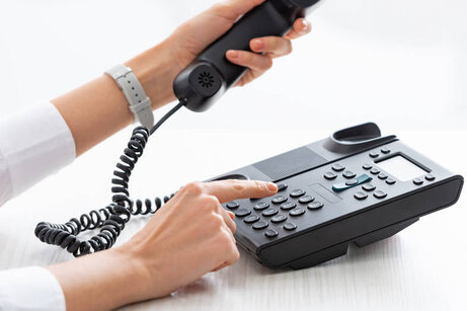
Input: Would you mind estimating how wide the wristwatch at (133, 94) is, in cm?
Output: 1.9 centimetres.
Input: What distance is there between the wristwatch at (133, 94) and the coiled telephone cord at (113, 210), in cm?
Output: 17.6 centimetres.
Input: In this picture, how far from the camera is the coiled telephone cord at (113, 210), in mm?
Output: 1111 millimetres.
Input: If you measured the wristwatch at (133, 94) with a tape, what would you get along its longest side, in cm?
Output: 7.2 centimetres.
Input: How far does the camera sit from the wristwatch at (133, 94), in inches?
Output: 49.2 inches.
